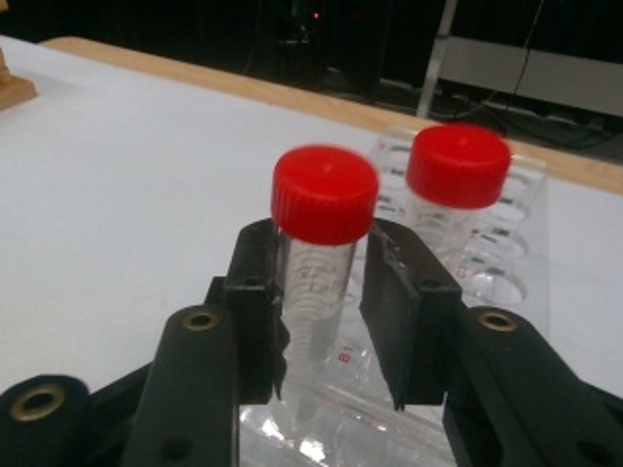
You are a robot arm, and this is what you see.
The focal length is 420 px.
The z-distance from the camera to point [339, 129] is 37.6 centimetres.
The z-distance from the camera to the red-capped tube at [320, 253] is 7.1 centimetres.
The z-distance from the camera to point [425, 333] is 7.4 centimetres.
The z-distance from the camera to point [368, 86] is 165.4 centimetres.
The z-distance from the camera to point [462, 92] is 200.3 centimetres.
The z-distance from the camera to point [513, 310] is 13.5 centimetres.
